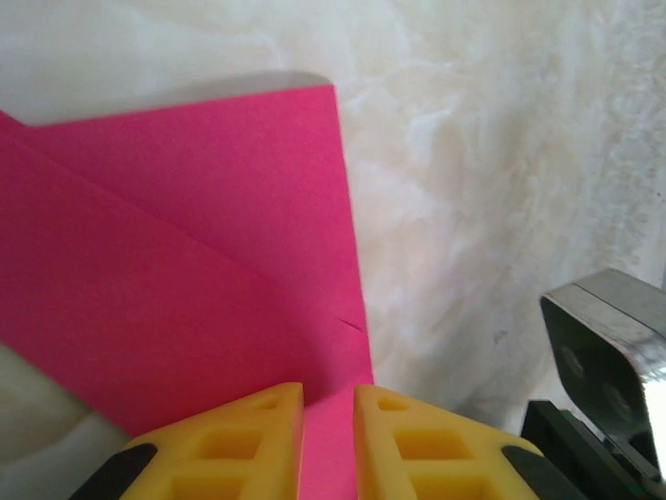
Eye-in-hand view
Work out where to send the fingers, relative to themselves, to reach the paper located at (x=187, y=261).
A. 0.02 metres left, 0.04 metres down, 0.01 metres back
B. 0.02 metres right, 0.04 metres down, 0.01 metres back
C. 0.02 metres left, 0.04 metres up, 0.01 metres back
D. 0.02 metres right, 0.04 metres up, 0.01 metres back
C
